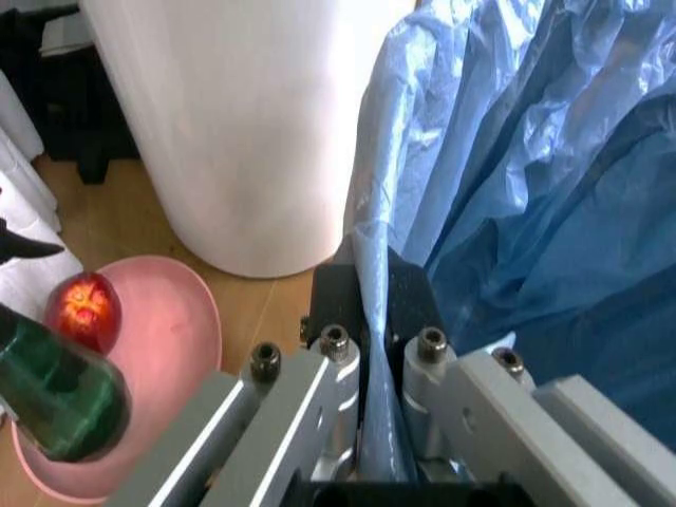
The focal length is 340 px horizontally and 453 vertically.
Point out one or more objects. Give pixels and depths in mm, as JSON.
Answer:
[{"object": "pink plate", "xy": [180, 339], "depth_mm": 410}, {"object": "red apple", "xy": [85, 307], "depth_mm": 347}]

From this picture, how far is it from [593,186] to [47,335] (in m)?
0.402

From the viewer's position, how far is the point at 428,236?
0.675 feet

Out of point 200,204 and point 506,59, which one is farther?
point 200,204

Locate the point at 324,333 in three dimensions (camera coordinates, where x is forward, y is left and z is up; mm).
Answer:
(96, 3, -16)

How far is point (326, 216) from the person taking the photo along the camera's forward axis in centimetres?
41.2

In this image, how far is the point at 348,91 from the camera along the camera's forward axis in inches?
12.18

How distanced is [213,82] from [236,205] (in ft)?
0.380

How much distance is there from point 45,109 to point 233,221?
36.9cm

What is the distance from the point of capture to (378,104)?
12.3cm

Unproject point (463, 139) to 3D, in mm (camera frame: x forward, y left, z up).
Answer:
(179, -68, 46)

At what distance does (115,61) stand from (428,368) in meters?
0.343

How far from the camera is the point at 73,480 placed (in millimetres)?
332

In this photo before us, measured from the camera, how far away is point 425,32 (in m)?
0.131

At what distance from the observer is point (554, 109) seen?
182mm

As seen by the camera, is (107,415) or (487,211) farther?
(107,415)

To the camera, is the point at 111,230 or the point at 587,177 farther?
the point at 111,230

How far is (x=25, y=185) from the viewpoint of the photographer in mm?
391
